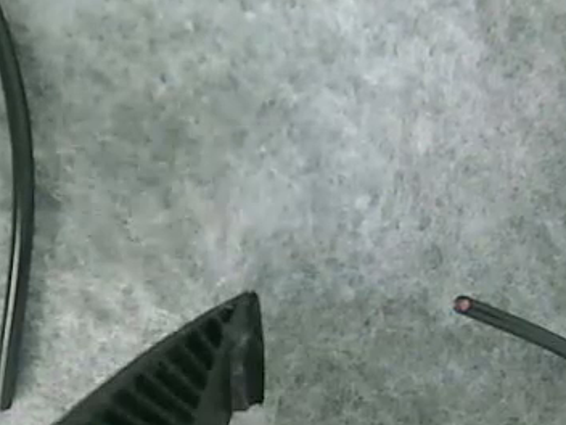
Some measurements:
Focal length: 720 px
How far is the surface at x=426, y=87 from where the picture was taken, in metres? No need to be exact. 0.14 metres.
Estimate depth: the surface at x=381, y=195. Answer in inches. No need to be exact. 6 inches.
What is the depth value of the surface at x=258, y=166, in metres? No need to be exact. 0.14 metres.
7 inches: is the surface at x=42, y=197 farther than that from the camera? No.
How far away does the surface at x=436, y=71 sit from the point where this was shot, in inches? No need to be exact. 6 inches.
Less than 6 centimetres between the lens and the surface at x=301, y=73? No.
